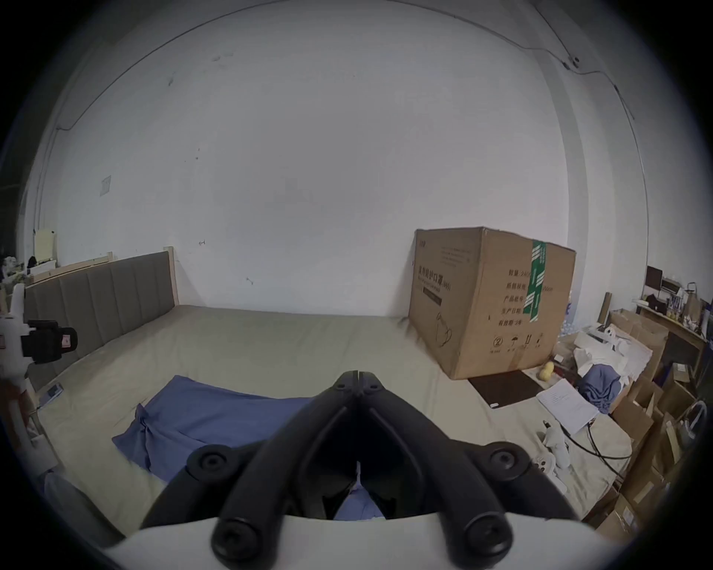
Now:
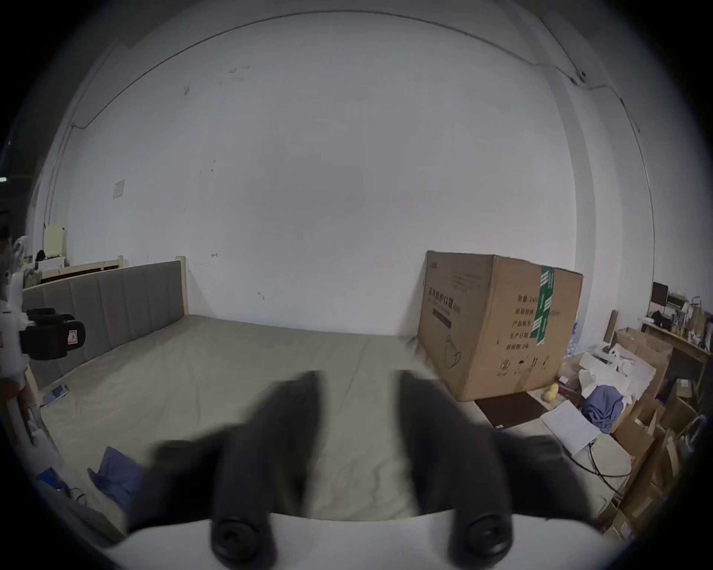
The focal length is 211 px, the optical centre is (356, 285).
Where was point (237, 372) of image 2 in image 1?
[226, 357]
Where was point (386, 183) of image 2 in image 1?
[372, 162]
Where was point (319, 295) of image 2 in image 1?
[308, 278]
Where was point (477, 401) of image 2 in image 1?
[470, 379]
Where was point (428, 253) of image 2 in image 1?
[417, 231]
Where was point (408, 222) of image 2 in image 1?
[395, 201]
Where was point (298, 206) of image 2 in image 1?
[283, 189]
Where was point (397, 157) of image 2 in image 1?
[383, 136]
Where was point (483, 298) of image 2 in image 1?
[473, 272]
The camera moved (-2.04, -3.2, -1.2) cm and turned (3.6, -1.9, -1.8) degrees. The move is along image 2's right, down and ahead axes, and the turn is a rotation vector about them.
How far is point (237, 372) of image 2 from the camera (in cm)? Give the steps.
In image 1: (226, 357)
Lens distortion: too large to triangulate
Depth ≈ 64.9 cm
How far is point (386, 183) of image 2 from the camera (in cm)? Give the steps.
In image 1: (372, 162)
Lens distortion: too large to triangulate
Depth ≈ 105.4 cm
